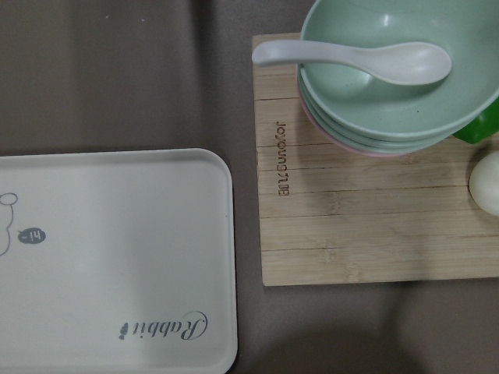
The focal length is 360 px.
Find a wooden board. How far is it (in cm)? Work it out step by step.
Position in the image: (374, 217)
Opposite edges: (258, 178), (470, 171)
Apparent span = sqrt((470 - 258)**2 + (178 - 171)**2) = 212 px
Actual span ~ 19.7 cm
Distance from the camera = focal length * actual span / apparent span = 360 * 19.7 / 212 = 33.5 cm
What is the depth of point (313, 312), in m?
0.349
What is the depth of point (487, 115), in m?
0.287
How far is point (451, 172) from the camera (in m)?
0.334
